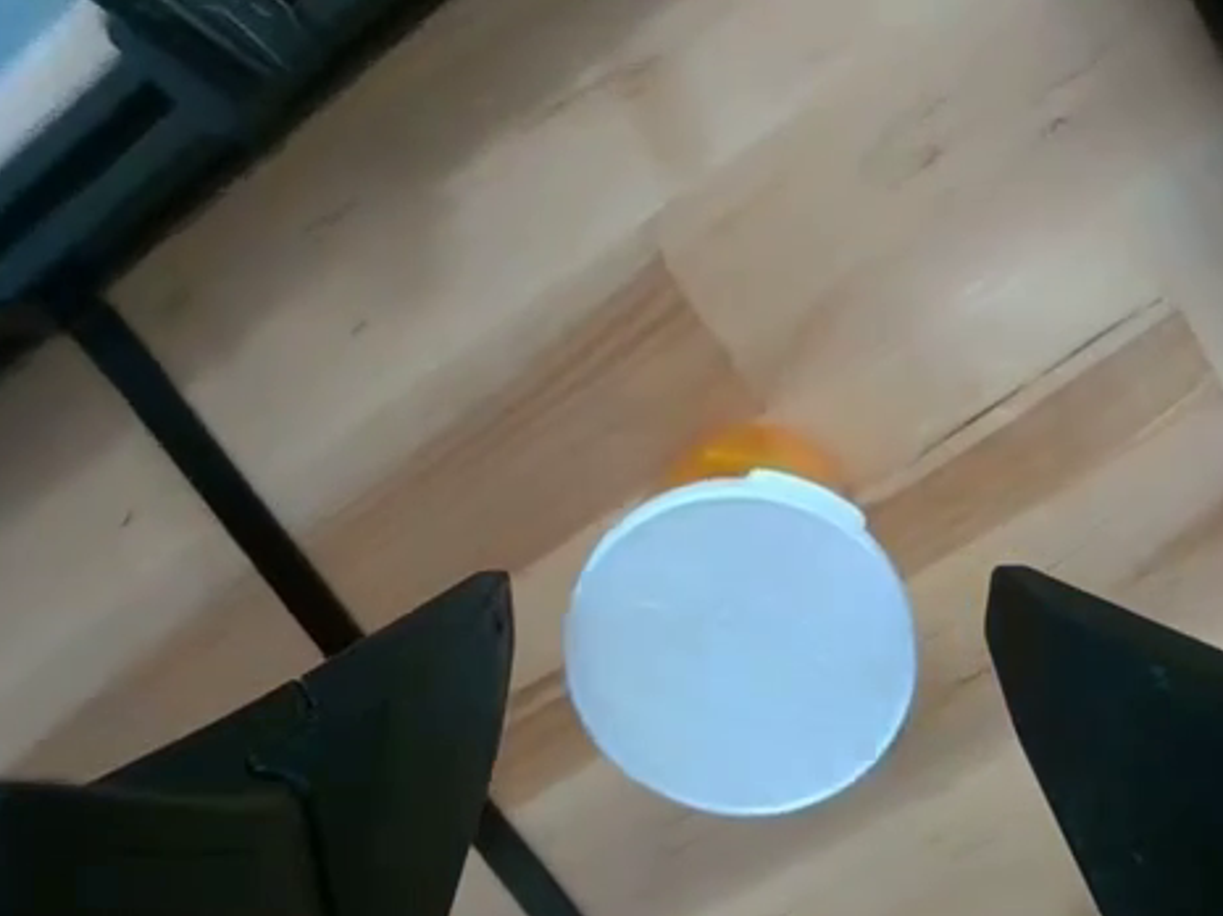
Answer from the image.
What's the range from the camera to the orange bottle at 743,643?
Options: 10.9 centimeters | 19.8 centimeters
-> 10.9 centimeters
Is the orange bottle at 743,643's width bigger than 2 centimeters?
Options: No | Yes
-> Yes
